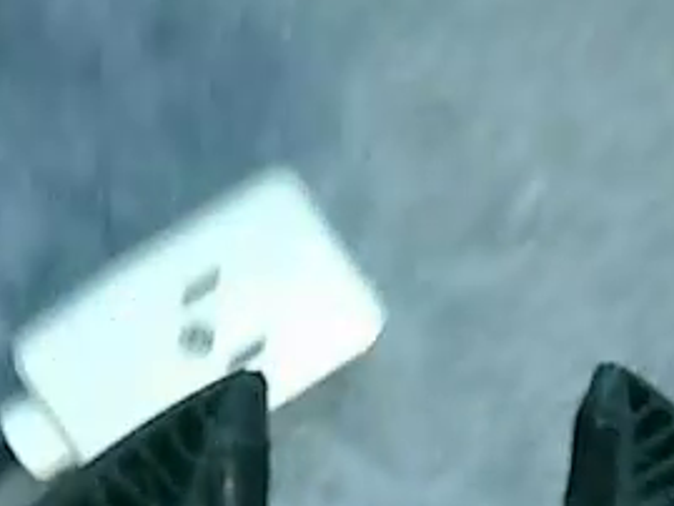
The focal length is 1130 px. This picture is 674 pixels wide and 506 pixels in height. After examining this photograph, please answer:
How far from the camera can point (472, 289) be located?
0.616 feet

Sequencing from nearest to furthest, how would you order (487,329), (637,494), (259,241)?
(637,494)
(259,241)
(487,329)

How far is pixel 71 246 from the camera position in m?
0.18

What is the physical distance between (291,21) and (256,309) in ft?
0.17

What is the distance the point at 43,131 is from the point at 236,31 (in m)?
0.04

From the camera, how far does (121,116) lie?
18.3 cm

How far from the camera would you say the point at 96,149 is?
0.18 m

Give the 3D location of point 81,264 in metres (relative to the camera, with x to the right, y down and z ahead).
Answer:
(-0.041, 0.002, 0.181)

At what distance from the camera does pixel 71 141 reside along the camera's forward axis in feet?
0.60

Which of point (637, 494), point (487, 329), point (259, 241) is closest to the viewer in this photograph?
point (637, 494)

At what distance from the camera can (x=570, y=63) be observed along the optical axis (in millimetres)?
191

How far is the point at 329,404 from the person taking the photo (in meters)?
0.18

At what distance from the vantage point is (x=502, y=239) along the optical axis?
18.9 cm

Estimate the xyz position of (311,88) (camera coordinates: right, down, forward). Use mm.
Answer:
(-4, -27, 186)

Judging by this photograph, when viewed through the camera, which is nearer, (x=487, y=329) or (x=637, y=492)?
(x=637, y=492)

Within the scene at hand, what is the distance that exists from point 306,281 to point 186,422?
0.05m

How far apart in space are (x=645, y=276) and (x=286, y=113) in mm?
67

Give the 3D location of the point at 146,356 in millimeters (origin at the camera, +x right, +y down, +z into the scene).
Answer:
(-28, 15, 167)

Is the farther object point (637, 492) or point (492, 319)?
point (492, 319)

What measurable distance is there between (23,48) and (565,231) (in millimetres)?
94

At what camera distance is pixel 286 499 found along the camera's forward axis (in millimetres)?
183

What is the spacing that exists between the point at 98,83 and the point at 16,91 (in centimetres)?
1.3

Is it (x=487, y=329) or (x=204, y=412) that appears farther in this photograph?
(x=487, y=329)
